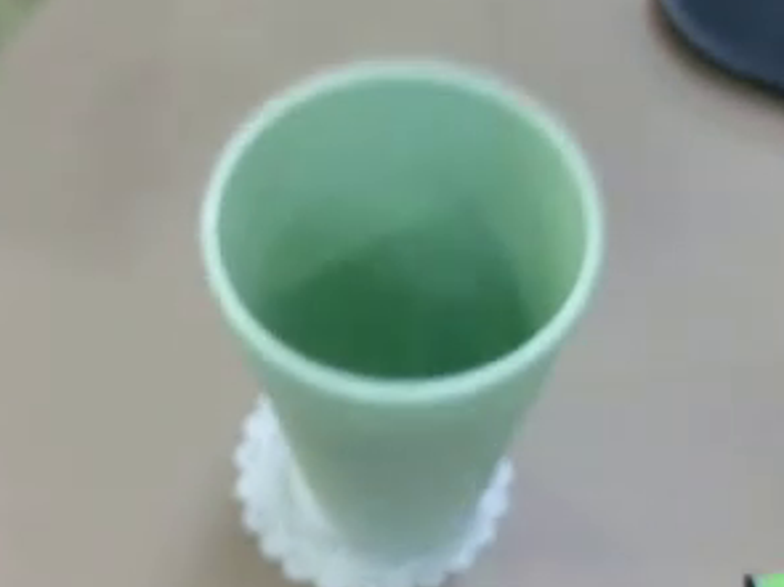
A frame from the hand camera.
Can I get the width of the green cup?
Answer: 0.08 metres.
What's farther from the viewpoint: the white lacy coaster at column 293, row 535 or the green cup?
Answer: The white lacy coaster.
dist the white lacy coaster at column 293, row 535 to the green cup at column 399, row 216?
Answer: 0.13 metres.
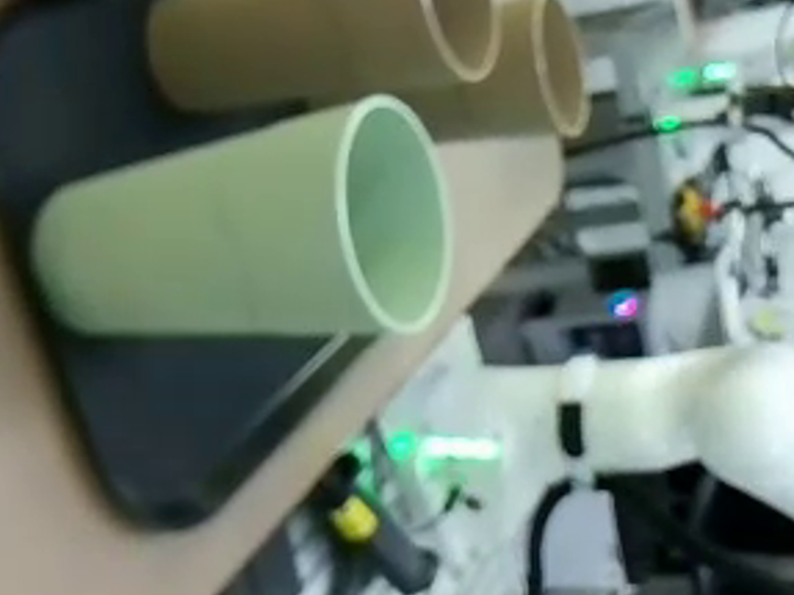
Can I get the width of the mint cup at column 302, row 225?
Answer: 0.07 metres.
What's farther from the viewpoint: the mint cup at column 302, row 225 or the black tray?
Answer: The black tray.
dist the mint cup at column 302, row 225 to the black tray at column 178, row 416?
Answer: 0.19 metres.
